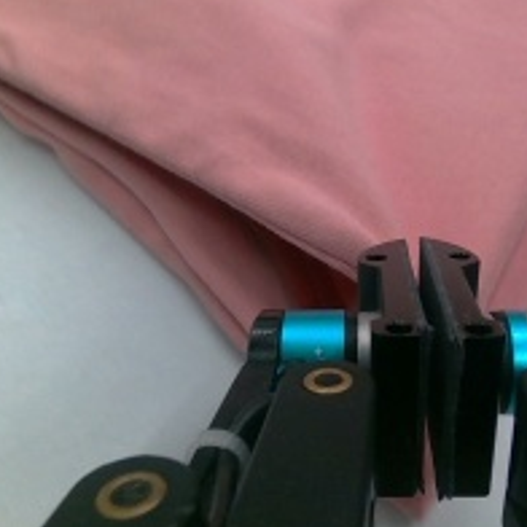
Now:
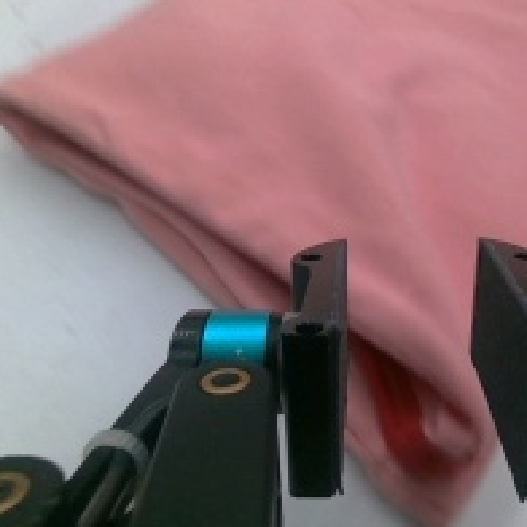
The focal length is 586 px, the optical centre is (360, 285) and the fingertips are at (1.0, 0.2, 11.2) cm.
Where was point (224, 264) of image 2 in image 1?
[176, 222]
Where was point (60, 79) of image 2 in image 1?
out of view
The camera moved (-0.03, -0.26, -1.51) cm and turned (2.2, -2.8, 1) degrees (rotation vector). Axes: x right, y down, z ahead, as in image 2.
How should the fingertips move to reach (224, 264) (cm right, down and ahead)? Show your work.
Match in image 1: (176, 222)
Lens distortion: small
With the camera's turn undone = (176, 222) rotated by (-2.2, 2.8, -1) degrees = (207, 248)
Parallax in x = 207 − 224 = -17 px
Pixels from centre = 207 − 360 = -153 px
Depth = (focal length × move right − pixels from centre × move ahead) ÷ parallax = (586 × (-0.03) − (-153) × (-1.51)) ÷ (-17) = (-17.58 − 231.03) ÷ (-17) = -248.61 ÷ (-17) = 14.6 cm
Right of the camera = (x − centre x) × depth ÷ focal length = (224 − 360) × 14.6 ÷ 586 = -3.4 cm
Down from the camera = (y − centre y) × depth ÷ focal length = (264 − 285) × 14.6 ÷ 586 = -0.5 cm
From the fingertips = (right, down, depth) − fingertips = (-3.4, -0.5, 14.6) − (1.0, 0.2, 11.2) = (-4.4, -0.7, 3.4) cm
If I closed now, would that point be between the fingertips? no
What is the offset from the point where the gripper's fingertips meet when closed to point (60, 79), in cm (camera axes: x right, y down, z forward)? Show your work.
Match in image 1: out of view, so can't triangulate
Depth ≈ 16.4 cm
Right of the camera = (x − centre x) × depth ÷ focal length = (60 − 360) × 16.4 ÷ 586 = -8.4 cm
Down from the camera = (y − centre y) × depth ÷ focal length = (79 − 285) × 16.4 ÷ 586 = -5.8 cm
From the fingertips = (right, down, depth) − fingertips = (-8.4, -5.8, 16.4) − (1.0, 0.2, 11.2) = (-9.4, -6.0, 5.2) cm
If I closed now, would that point be between the fingertips? no
